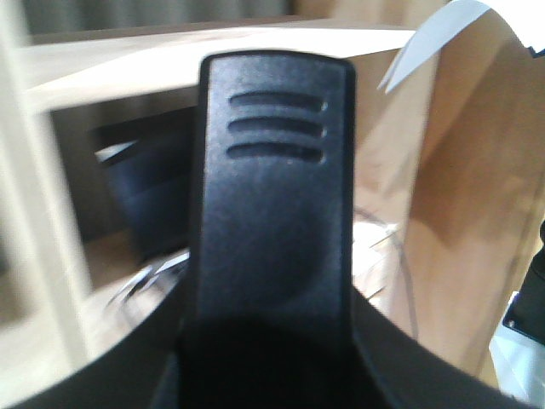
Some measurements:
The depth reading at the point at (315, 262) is 8.6 centimeters.
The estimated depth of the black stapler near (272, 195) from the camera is 8.7 centimeters.
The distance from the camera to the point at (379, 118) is 75.0 centimeters.
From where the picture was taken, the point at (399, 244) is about 84.5 centimeters away.
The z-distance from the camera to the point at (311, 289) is 8.5 centimeters.
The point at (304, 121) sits 9.0 centimeters from the camera.
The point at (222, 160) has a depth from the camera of 8.7 centimeters.
